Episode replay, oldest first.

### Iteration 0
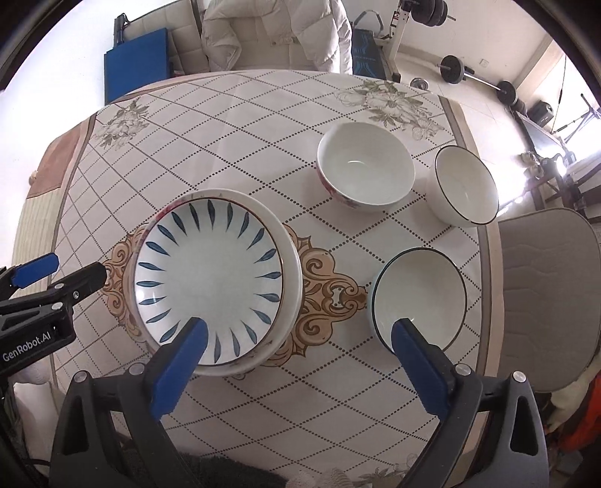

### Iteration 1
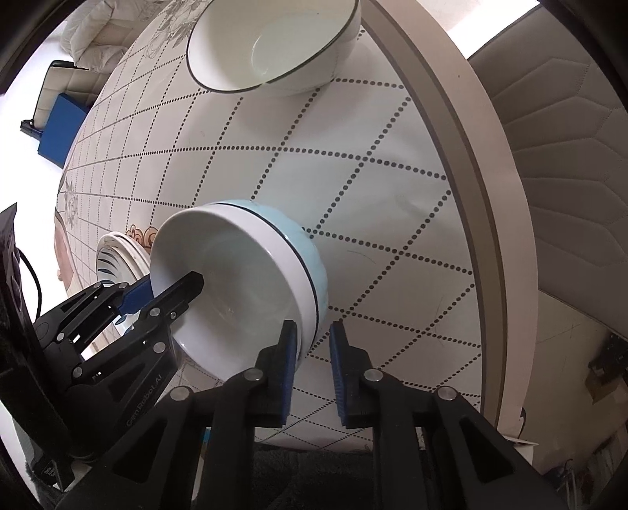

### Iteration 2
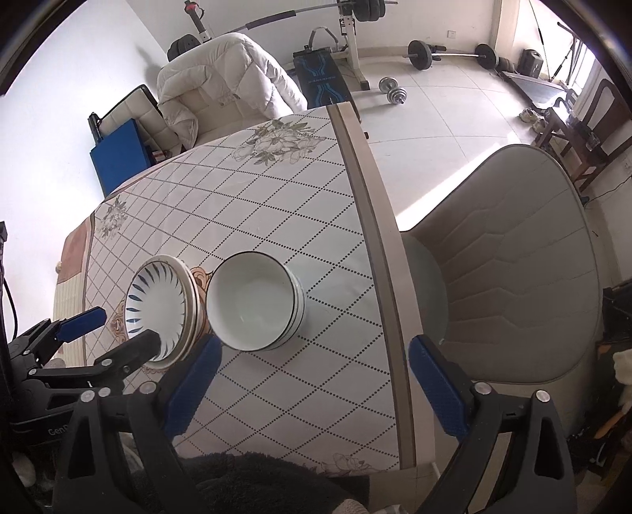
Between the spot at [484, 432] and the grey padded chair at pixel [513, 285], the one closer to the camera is the spot at [484, 432].
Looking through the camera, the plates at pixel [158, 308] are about 36 cm away.
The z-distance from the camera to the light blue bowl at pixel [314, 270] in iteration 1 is 12 cm.
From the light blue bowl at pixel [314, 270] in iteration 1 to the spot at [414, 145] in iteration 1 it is 10 cm.
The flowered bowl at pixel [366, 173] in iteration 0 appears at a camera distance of 27 cm.
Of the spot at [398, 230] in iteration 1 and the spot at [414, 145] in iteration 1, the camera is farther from the spot at [398, 230] in iteration 1.
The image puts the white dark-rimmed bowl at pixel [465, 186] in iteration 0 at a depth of 26 cm.
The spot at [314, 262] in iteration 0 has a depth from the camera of 25 cm.
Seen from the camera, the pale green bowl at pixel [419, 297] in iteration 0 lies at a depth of 23 cm.
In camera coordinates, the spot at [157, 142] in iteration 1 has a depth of 19 cm.
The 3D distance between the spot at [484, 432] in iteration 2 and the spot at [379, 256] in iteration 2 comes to 28 cm.
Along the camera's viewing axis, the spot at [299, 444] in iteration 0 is 21 cm out.
